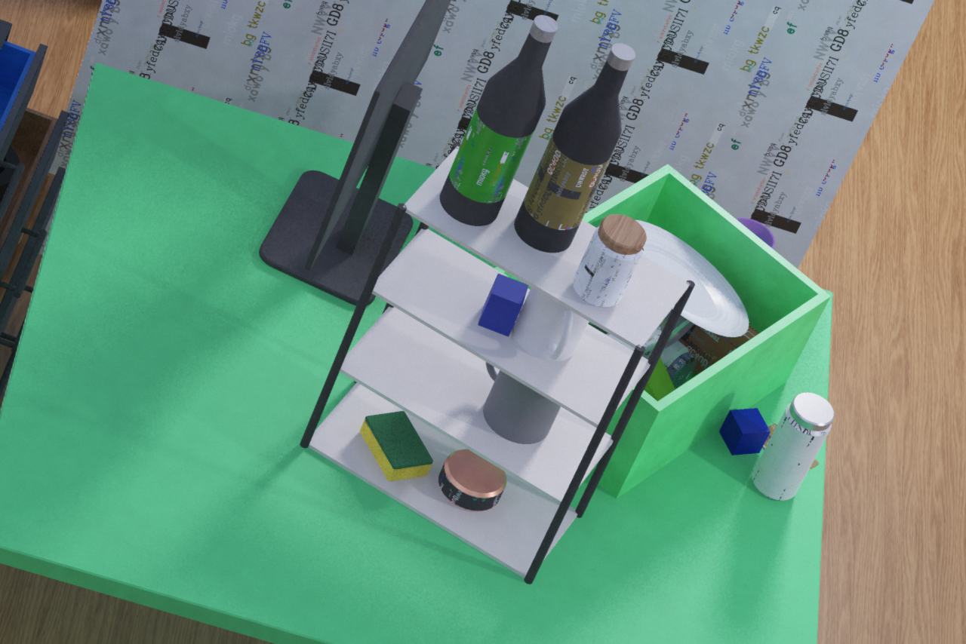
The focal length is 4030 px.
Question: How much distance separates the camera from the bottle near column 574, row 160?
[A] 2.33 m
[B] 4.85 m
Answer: [B]

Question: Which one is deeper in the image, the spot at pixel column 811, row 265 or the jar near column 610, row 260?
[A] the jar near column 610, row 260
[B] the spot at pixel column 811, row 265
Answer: [B]

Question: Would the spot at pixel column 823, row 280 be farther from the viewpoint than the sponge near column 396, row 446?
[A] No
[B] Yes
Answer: [B]

